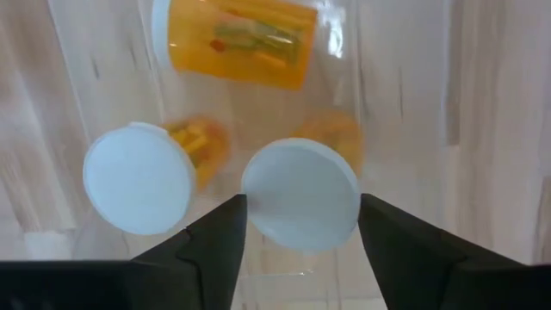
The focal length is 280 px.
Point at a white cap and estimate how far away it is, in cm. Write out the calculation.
Location: (139, 176)
Edges: (102, 136), (176, 223)
Apparent span = √((176 - 102)² + (223 - 136)²) = 114 px
Actual span ≈ 4.4 cm
Distance = focal length × actual span / apparent span = 280 × 4.4 / 114 = 10.8 cm
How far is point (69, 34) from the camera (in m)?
0.167
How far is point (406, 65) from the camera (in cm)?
15.6
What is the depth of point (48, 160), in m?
0.190
